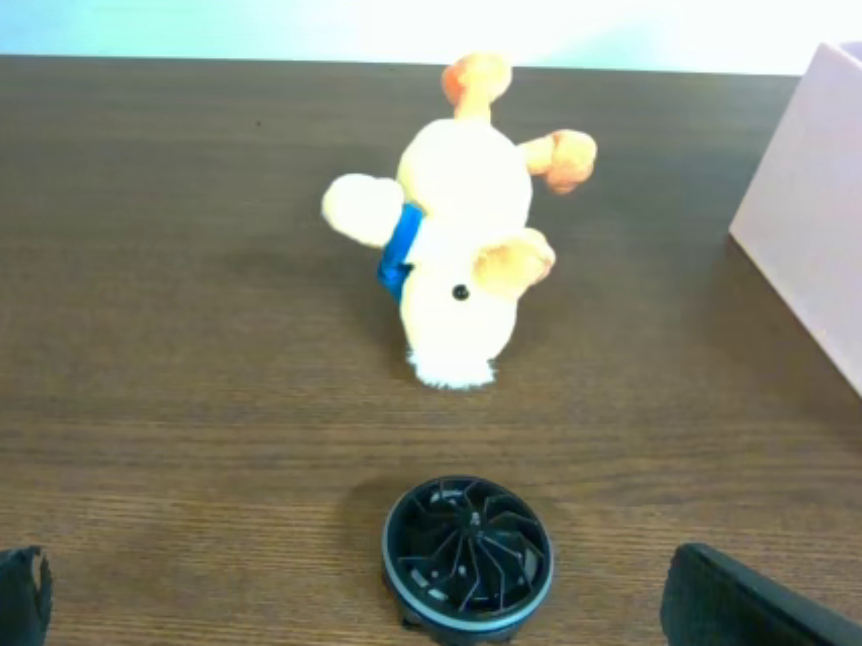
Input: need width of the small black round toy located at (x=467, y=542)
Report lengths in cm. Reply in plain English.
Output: The small black round toy located at (x=467, y=542) is roughly 5.0 cm across.
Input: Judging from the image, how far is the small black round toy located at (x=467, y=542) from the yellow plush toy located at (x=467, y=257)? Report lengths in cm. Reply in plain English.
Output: The actual distance between the small black round toy located at (x=467, y=542) and the yellow plush toy located at (x=467, y=257) is close to 11.8 cm.
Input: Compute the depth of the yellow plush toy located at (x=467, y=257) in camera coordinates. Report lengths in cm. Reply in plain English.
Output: The yellow plush toy located at (x=467, y=257) has a depth from the camera of 26.7 cm.
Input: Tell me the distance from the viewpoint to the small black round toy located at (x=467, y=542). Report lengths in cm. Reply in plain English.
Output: Along the camera's viewing axis, the small black round toy located at (x=467, y=542) is 19.8 cm out.
